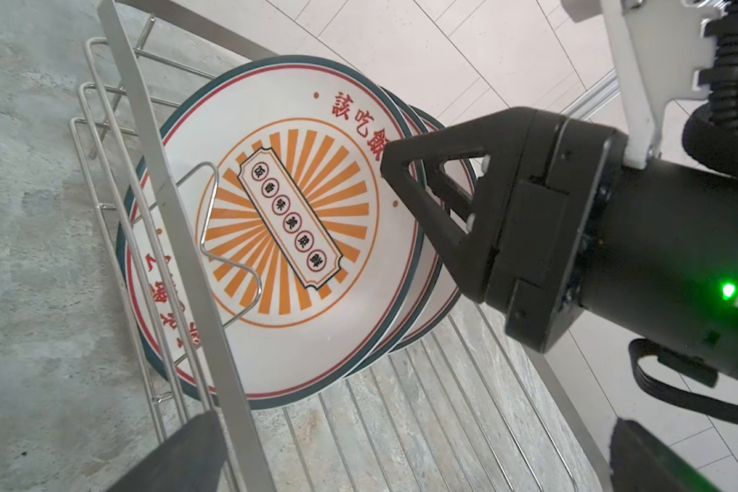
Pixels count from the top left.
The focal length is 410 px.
- Depth relative to the camera, the dish rack at (442, 447) vs the white plate at (290, 122): closer or farther?
Options: farther | closer
- farther
- As the frame is displayed, does the white plate at (290, 122) sit down or up from the dish rack at (442, 447)?
Options: down | up
- up
- With the white plate at (290, 122) as the goal, is the required motion of the dish rack at (442, 447) to the left or to the right in the image?
Options: left | right
- left
